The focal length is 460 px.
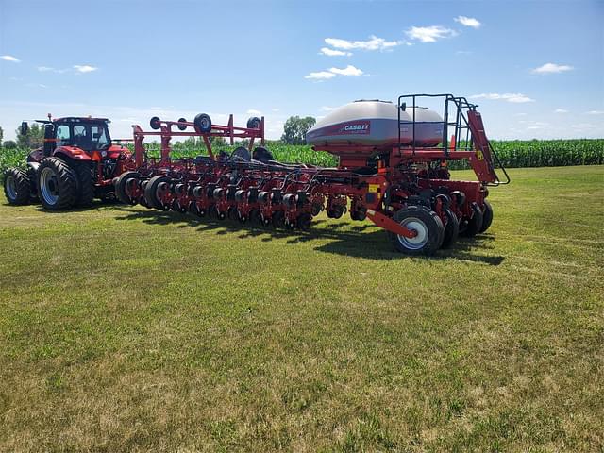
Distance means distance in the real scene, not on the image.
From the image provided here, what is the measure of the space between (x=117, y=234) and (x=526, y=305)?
7.47m

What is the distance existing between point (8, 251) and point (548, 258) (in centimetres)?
868

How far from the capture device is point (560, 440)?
9.40ft

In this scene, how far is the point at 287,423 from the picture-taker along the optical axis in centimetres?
306

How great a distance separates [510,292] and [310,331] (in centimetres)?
267

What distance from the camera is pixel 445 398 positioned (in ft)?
10.9

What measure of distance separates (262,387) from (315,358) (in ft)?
1.99

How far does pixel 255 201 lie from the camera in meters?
10.2

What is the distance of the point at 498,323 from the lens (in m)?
4.62

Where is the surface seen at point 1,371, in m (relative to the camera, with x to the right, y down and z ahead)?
(-2.42, 1.17, 3.73)

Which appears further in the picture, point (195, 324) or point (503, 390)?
point (195, 324)

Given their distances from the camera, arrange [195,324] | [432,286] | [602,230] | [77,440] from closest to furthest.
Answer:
[77,440]
[195,324]
[432,286]
[602,230]

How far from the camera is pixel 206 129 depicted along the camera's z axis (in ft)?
39.8

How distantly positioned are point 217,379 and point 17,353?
1.88 meters

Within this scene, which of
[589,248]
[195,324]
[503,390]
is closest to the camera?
[503,390]

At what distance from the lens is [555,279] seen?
6.02 m

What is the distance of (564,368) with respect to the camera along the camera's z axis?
372 cm

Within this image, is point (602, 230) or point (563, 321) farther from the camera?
point (602, 230)

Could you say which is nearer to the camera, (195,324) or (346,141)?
(195,324)

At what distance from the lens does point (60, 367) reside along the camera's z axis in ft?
12.4

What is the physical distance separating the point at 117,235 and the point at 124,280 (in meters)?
3.43

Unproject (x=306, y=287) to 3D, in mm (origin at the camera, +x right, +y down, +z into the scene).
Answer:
(53, 756, 5746)

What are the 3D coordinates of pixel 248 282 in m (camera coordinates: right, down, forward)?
(-0.68, 0.72, 5.91)
